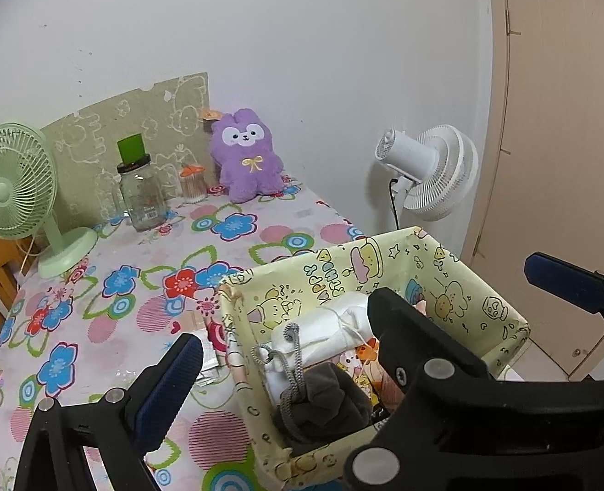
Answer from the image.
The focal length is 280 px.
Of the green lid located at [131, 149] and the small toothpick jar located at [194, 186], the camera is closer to the green lid.
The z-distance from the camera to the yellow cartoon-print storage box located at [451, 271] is 0.218 m.
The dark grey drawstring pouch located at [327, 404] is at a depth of 0.134 m.
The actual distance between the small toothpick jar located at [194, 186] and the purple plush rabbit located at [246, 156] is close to 0.135 m.
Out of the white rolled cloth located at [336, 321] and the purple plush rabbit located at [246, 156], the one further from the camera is the purple plush rabbit.
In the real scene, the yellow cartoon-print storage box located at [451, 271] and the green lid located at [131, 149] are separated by 0.535 m, point to point.
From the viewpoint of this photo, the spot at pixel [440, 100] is 0.820 m away.
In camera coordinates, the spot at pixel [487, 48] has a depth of 0.718 m.
